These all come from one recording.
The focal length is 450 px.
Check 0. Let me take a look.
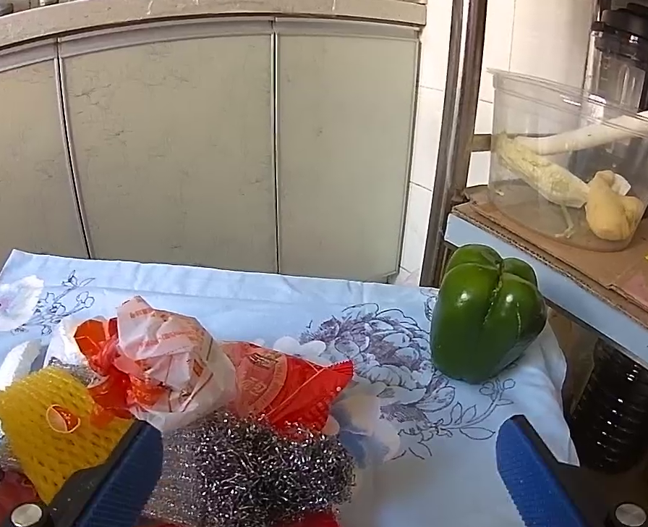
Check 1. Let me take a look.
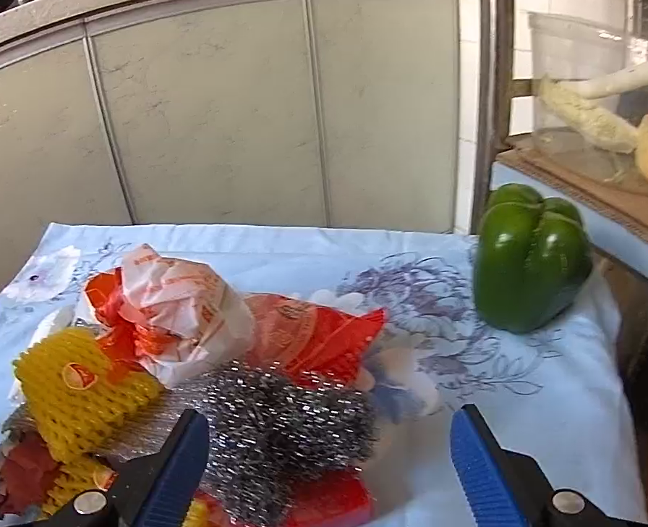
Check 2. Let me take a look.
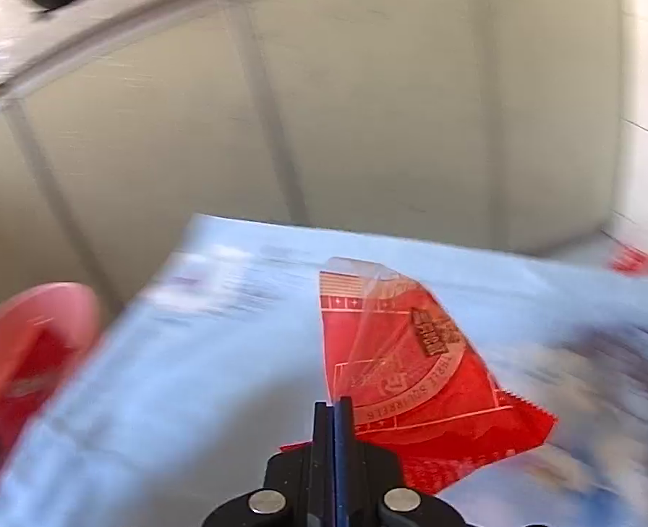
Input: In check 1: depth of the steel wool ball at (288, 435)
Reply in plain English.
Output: The distance from the camera to the steel wool ball at (288, 435) comes out to 16.0 centimeters.
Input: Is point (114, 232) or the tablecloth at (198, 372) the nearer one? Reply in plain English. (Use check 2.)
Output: Comparing how far point (114, 232) and the tablecloth at (198, 372) are from the camera, the nearer is the tablecloth at (198, 372).
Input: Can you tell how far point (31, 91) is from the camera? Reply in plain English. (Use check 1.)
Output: Point (31, 91) is at a depth of 57.7 centimeters.
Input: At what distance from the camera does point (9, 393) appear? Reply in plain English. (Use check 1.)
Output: Measured from the camera, point (9, 393) is 25.6 centimeters away.
